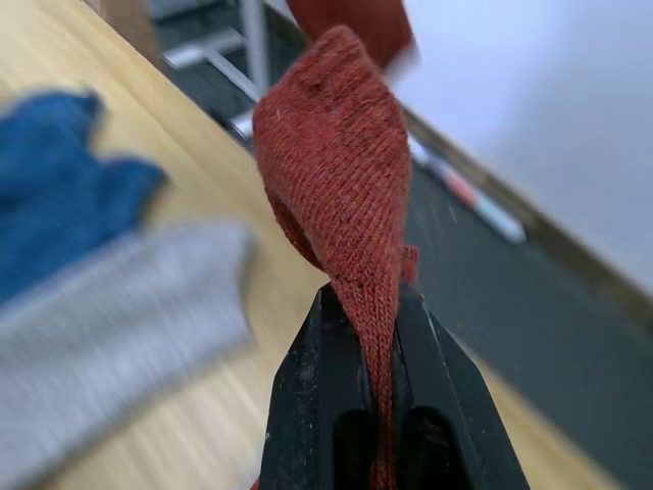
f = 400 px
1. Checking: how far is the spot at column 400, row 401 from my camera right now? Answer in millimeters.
About 60 mm.
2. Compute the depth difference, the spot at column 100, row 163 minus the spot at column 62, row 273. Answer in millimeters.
I'd say 48 mm.
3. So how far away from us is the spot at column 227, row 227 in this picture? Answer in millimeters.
231 mm.
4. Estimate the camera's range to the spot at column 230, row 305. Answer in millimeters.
Looks like 211 mm.
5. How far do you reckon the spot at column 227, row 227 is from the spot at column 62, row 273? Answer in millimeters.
I get 94 mm.
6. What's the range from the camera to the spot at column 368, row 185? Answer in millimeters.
Its depth is about 75 mm.
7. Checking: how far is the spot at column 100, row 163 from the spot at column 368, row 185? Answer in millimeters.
About 255 mm, straight-line.
